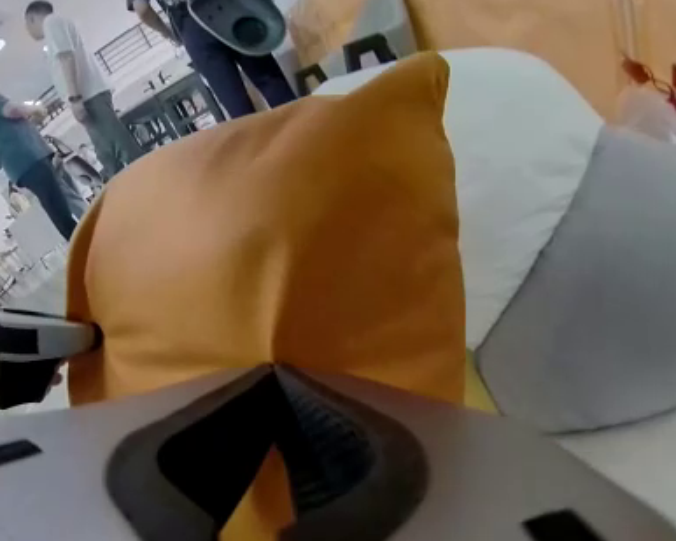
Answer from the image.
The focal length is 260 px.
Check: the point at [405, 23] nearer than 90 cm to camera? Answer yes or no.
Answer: yes
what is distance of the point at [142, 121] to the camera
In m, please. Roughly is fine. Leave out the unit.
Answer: 1.63
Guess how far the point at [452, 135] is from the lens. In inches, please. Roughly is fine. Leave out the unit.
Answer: 11
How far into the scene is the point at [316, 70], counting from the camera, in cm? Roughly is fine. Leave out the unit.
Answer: 88
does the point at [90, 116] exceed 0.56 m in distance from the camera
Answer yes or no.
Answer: yes
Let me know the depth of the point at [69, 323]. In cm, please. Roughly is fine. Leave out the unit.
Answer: 13
